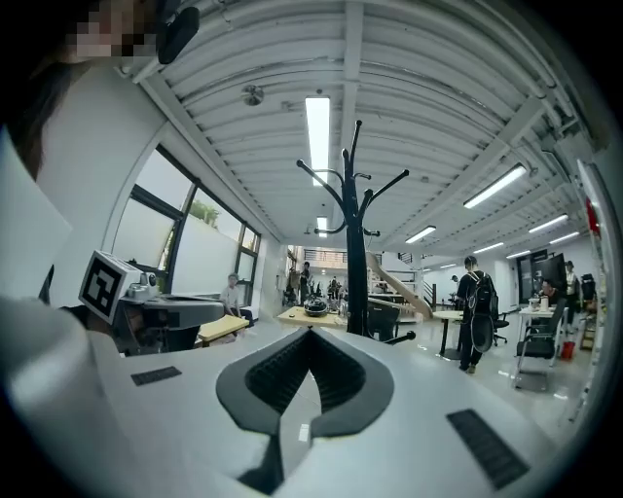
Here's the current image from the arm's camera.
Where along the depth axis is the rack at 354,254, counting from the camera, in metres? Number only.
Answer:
0.38
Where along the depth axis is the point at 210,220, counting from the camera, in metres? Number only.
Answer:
2.45
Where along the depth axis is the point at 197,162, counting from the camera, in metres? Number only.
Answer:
1.66
